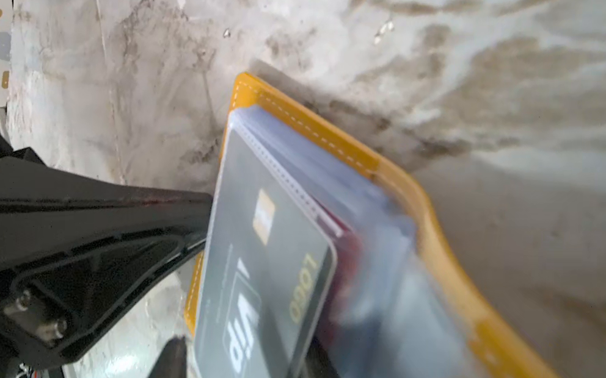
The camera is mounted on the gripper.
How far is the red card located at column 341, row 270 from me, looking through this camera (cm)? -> 8.9
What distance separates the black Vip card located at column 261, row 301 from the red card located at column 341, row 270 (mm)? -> 25
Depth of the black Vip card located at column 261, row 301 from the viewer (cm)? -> 10.4
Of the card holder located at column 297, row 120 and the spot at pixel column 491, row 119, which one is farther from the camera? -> card holder located at column 297, row 120
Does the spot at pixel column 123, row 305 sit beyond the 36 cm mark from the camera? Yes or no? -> no
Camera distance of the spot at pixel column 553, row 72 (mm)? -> 77
